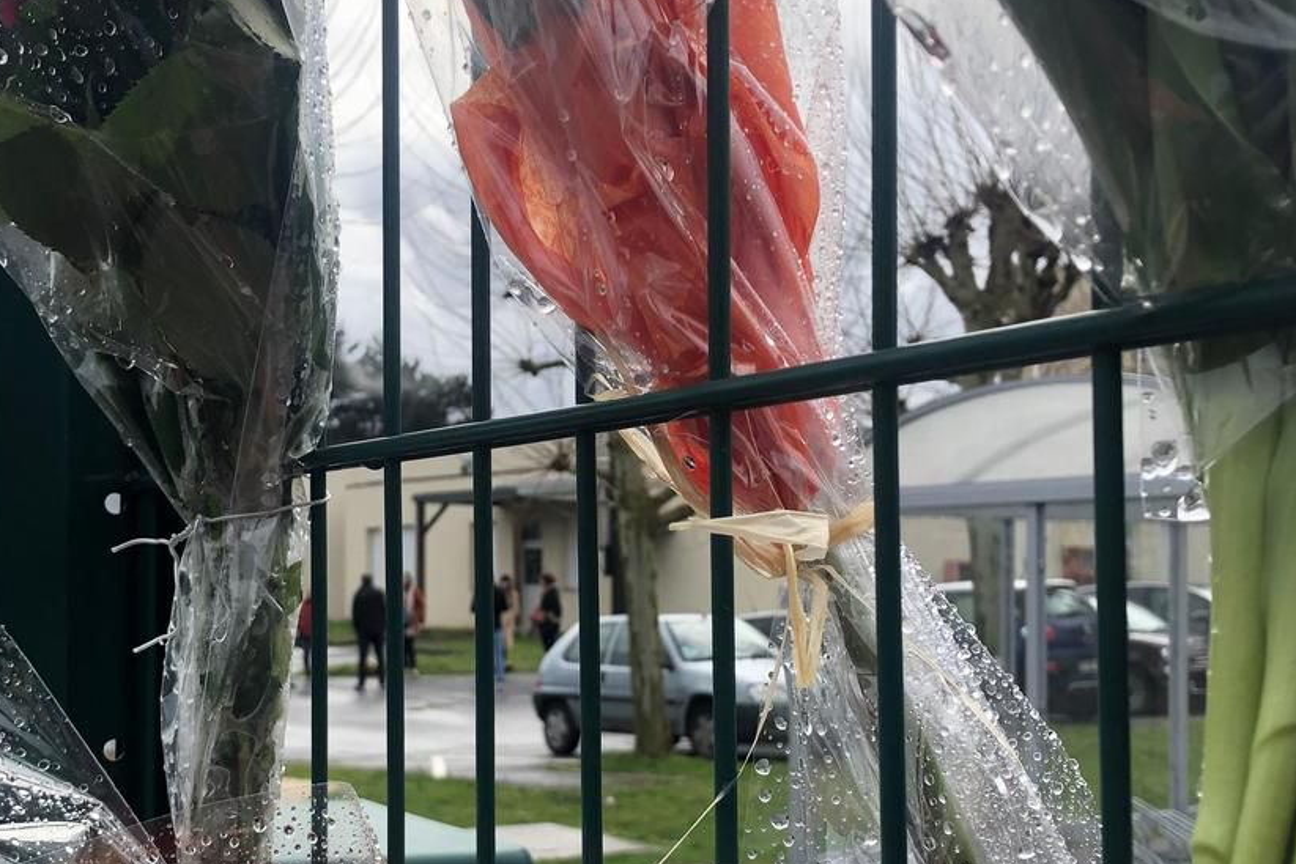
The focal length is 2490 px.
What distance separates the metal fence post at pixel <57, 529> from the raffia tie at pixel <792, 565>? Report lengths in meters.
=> Best guess: 0.636 m.
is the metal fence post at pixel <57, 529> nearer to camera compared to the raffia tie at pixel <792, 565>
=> no
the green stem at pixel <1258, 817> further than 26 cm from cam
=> yes
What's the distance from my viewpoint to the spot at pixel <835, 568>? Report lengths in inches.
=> The camera is 32.3 in from the spot at pixel <835, 568>.
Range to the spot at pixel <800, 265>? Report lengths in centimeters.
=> The depth is 86.2 cm.
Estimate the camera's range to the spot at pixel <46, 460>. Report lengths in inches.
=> Roughly 52.1 in.
